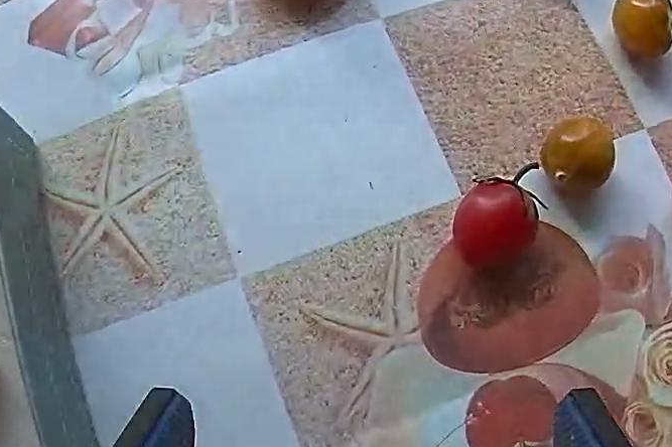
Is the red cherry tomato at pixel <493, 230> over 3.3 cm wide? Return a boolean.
False
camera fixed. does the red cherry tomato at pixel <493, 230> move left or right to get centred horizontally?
Left.
